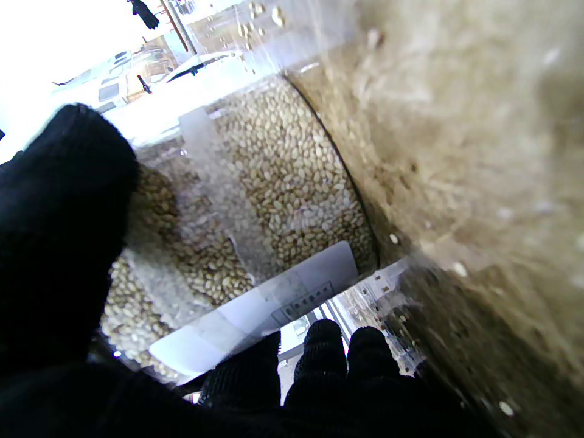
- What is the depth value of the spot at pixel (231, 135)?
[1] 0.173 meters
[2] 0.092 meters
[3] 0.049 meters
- [2] 0.092 meters
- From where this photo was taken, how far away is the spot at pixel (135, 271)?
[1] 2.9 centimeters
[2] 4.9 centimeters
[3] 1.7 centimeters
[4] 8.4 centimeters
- [4] 8.4 centimeters
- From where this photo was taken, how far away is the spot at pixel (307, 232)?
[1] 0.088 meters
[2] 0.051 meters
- [1] 0.088 meters
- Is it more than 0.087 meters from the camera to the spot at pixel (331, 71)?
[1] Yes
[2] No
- [2] No
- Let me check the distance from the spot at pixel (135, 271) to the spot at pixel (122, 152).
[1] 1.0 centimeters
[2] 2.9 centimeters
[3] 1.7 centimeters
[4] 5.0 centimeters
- [2] 2.9 centimeters
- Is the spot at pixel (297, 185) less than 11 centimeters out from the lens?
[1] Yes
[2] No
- [1] Yes
